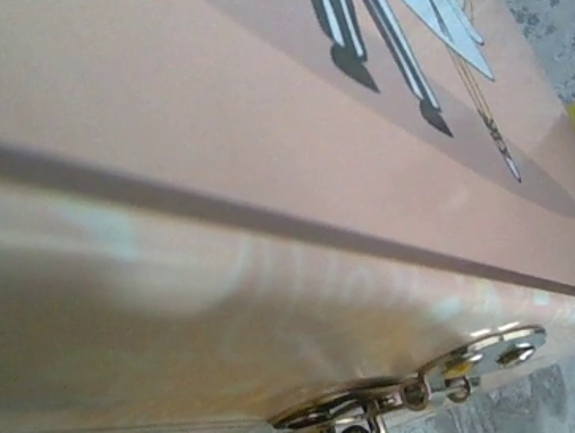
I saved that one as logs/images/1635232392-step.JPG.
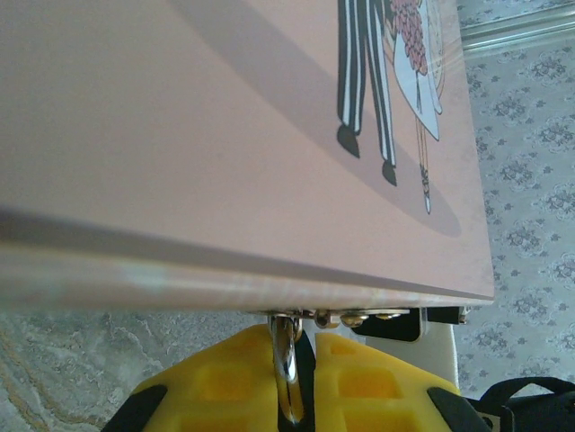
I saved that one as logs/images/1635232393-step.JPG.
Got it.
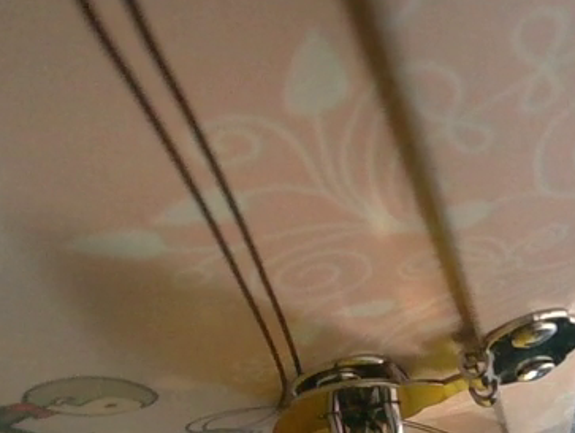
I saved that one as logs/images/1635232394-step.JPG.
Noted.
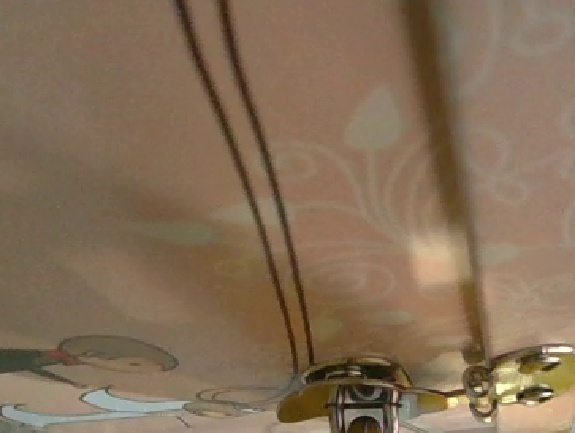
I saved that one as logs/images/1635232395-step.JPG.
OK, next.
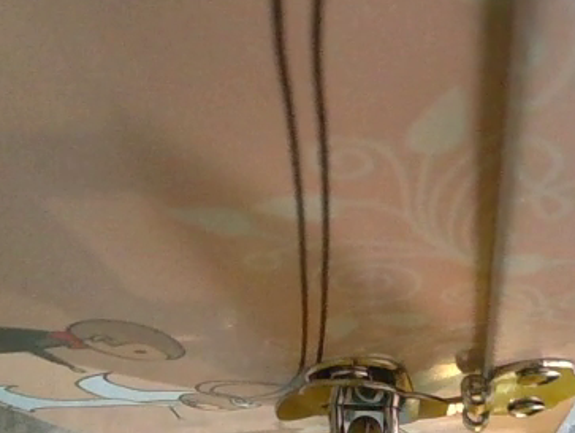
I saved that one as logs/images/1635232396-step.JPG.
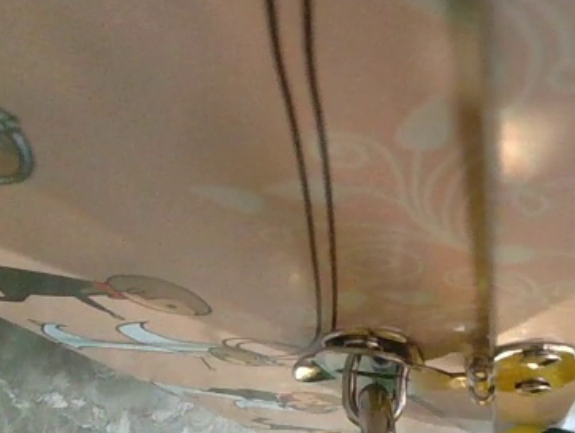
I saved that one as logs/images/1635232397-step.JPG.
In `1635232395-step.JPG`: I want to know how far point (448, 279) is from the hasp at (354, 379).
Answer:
A string stretched from point (448, 279) to the hasp at (354, 379) would measure 2.2 centimetres.
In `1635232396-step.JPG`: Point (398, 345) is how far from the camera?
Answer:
The depth of point (398, 345) is 7.4 centimetres.
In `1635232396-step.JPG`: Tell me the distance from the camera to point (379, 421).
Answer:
In camera coordinates, point (379, 421) has a depth of 7.4 centimetres.
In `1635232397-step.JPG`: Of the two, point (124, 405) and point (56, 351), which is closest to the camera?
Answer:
Of point (124, 405) and point (56, 351), the camera is closer to point (56, 351).
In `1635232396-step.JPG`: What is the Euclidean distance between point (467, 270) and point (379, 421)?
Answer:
Point (467, 270) and point (379, 421) are 2.5 centimetres apart.
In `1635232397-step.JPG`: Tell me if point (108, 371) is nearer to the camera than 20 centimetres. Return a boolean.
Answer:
true
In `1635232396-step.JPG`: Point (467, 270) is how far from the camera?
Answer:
Point (467, 270) is at a depth of 5.9 centimetres.
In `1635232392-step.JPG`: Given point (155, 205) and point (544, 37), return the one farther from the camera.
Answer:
Comparing how far point (155, 205) and point (544, 37) are from the camera, the farther is point (544, 37).
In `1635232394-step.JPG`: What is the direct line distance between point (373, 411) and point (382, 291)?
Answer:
As the crow flies, point (373, 411) to point (382, 291) is 2.0 centimetres.
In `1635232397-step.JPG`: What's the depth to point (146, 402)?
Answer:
The camera is separated from point (146, 402) by 19.2 centimetres.
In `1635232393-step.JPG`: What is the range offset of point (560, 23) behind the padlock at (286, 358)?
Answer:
Measured from the camera, point (560, 23) sits behind the padlock at (286, 358) by 51.9 centimetres.
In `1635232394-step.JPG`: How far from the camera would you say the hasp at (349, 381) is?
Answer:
Measured from the camera, the hasp at (349, 381) is 7.3 centimetres away.
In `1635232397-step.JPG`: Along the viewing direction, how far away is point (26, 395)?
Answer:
Point (26, 395) sits 14.8 centimetres from the camera.
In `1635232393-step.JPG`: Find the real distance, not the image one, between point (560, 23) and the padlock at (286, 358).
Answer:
The actual distance between point (560, 23) and the padlock at (286, 358) is close to 77.2 centimetres.
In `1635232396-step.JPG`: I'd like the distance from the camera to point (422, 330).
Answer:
Point (422, 330) lies at roughly 7.0 centimetres from the camera.
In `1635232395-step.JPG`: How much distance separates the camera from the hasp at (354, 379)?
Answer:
The camera depth at the hasp at (354, 379) is 7.5 centimetres.
